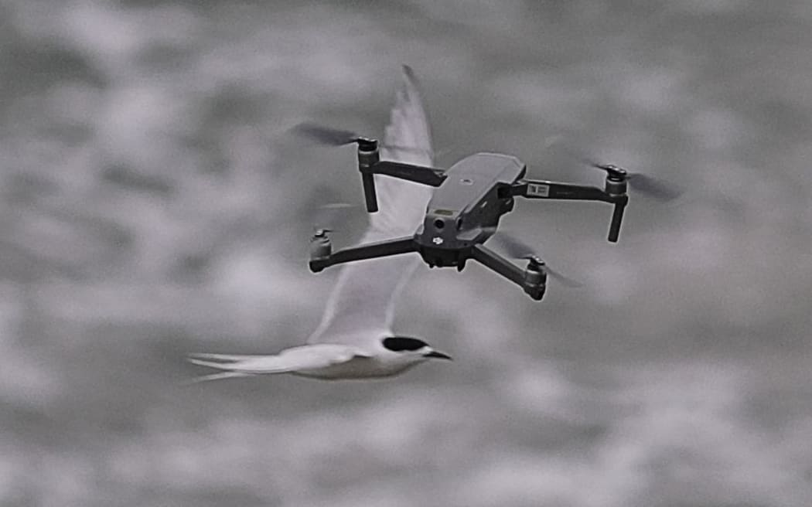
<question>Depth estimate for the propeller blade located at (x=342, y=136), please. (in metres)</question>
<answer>3.07</answer>
